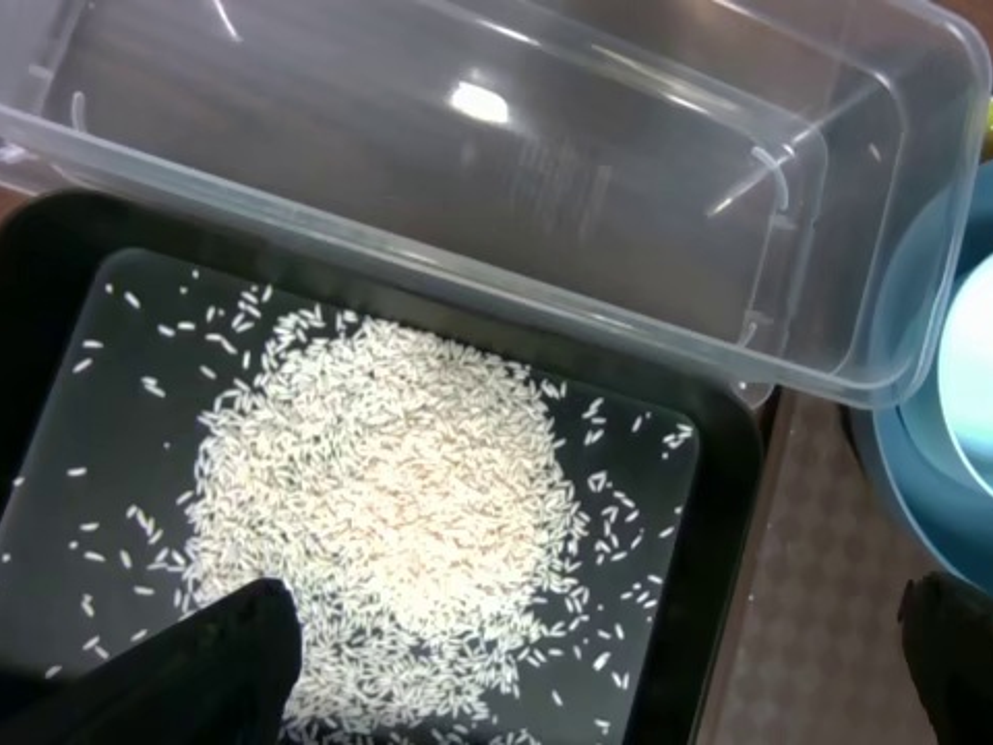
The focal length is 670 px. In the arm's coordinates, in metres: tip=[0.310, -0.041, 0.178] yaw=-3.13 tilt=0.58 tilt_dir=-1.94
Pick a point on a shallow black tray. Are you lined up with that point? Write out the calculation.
Shallow black tray: at (61, 239)
Going straight down, the gripper lands at: (485, 490)
Offset right in the image ≈ -0.151 m
Offset up in the image ≈ 0.089 m
Image right, in the arm's axes = (cos(yaw), sin(yaw)) = (cos(-3.13), sin(-3.13)) = (-1.000, -0.012)
Image up, in the arm's axes = (-sin(yaw), cos(yaw)) = (0.012, -1.000)
Move = offset right × image right + offset up × image up = -0.151 × (-1.000, -0.012) + 0.089 × (0.012, -1.000) = (0.152, -0.087) m
Target = tip + move = (0.310, -0.041) + (0.152, -0.087) = (0.462, -0.128) m
Distance to move = √(0.152² + (-0.087)²) = 0.175 m
Lined up (within 0.02 m)? 0.175 ≥ 0.02, so no
